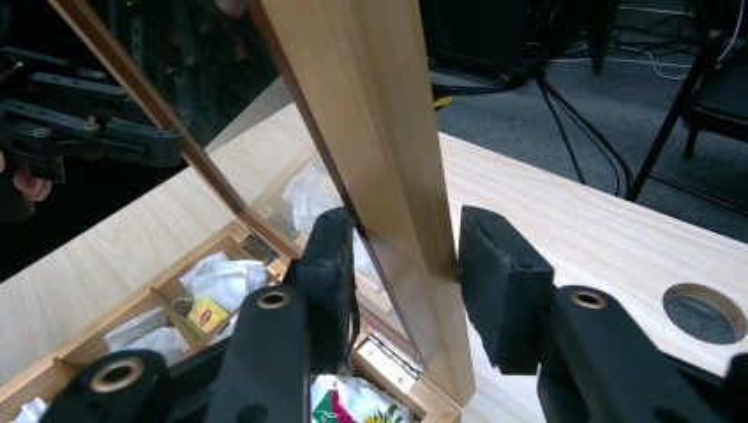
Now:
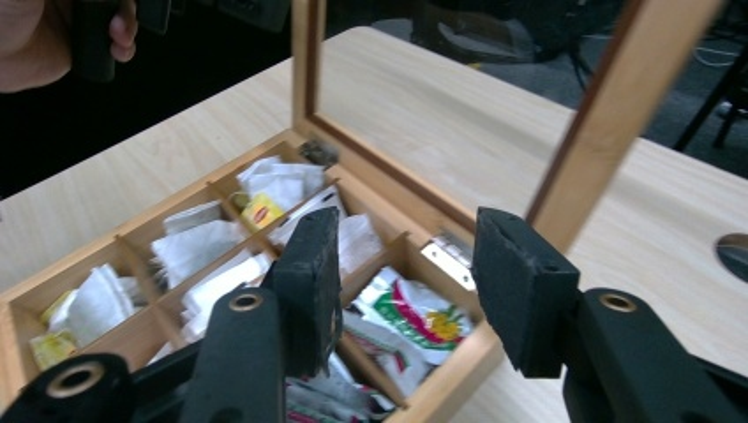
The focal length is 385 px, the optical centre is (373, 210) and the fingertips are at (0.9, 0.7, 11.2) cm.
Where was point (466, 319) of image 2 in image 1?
[407, 420]
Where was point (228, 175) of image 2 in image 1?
[172, 278]
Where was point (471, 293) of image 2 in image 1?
[407, 395]
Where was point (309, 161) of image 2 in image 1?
[251, 256]
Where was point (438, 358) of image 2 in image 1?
out of view
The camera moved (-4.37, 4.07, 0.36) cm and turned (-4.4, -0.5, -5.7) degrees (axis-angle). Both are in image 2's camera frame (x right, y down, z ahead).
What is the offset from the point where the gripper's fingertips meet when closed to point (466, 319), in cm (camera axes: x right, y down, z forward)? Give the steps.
In image 1: (407, 420)
Lens distortion: small
With the camera's turn undone = (407, 420) rotated by (4.4, 0.5, 5.7) degrees = (390, 386)
Shift in x = 390 - 466 = -76 px
Pixels from centre = 390 - 373 = 17 px
Depth = (focal length * move right - pixels from centre * move ahead) / shift = (385 * (-4.37) - 17 * 0.36) / (-76) = (-1682.45 - 6.12) / (-76) = -1688.57 / (-76) = 22.2 cm
Right of the camera = (x - centre x) * depth / focal length = (466 - 373) * 22.2 / 385 = 5.4 cm
Down from the camera = (y - centre y) * depth / focal length = (319 - 210) * 22.2 / 385 = 6.3 cm
From the fingertips = (right, down, depth) - fingertips = (5.4, 6.3, 22.2) - (0.9, 0.7, 11.2) = (4.5, 5.6, 11.0) cm
Between the fingers? no
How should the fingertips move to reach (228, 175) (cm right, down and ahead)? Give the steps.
In image 1: (172, 278)
Lens distortion: small
With the camera's turn undone = (172, 278) rotated by (4.4, 0.5, 5.7) degrees = (174, 228)
Shift in x = 174 - 228 = -54 px
Pixels from centre = 174 - 373 = -199 px
Depth = (focal length * move right - pixels from centre * move ahead) / shift = (385 * (-4.37) - (-199) * 0.36) / (-54) = (-1682.45 - (-71.64)) / (-54) = -1610.81 / (-54) = 29.8 cm
Right of the camera = (x - centre x) * depth / focal length = (228 - 373) * 29.8 / 385 = -11.2 cm
Down from the camera = (y - centre y) * depth / focal length = (175 - 210) * 29.8 / 385 = -2.7 cm
From the fingertips = (right, down, depth) - fingertips = (-11.2, -2.7, 29.8) - (0.9, 0.7, 11.2) = (-12.1, -3.4, 18.6) cm
Between the fingers? no
